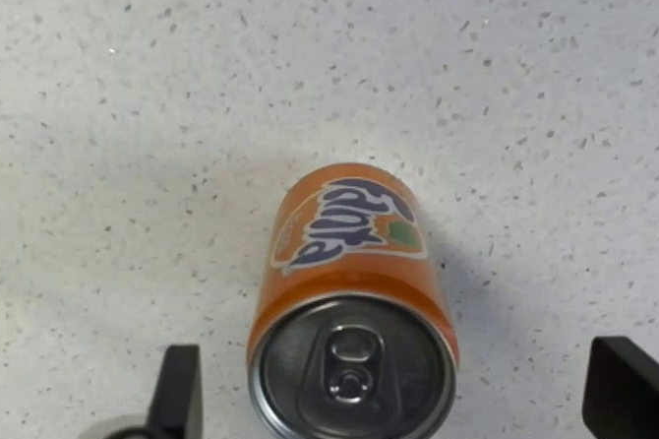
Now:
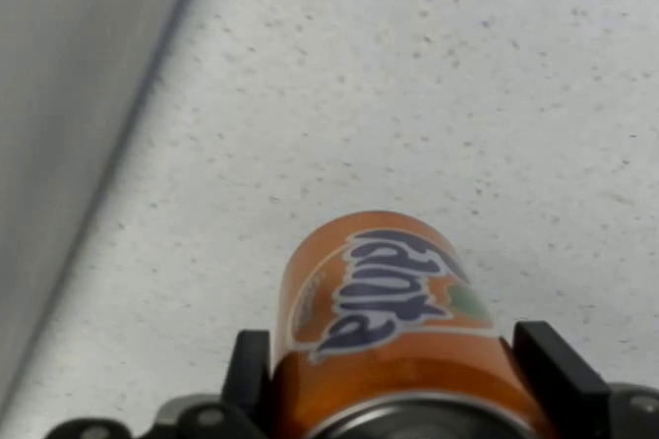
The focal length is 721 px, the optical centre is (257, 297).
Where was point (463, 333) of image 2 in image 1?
moved
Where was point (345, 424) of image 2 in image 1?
moved
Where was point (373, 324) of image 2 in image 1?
moved
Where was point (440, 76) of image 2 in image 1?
[155, 6]
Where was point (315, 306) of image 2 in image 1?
moved
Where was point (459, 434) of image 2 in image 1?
moved
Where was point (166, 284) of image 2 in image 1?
out of view
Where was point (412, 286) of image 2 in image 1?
moved
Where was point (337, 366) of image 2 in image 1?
moved
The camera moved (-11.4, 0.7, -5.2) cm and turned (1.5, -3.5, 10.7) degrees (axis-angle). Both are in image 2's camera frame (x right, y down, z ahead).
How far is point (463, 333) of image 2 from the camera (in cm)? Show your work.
Same point in image 1: it moved, so can't triangulate
Estimated depth ≈ 13.7 cm
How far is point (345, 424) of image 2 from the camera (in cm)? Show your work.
Same point in image 1: it moved, so can't triangulate
Estimated depth ≈ 12.3 cm
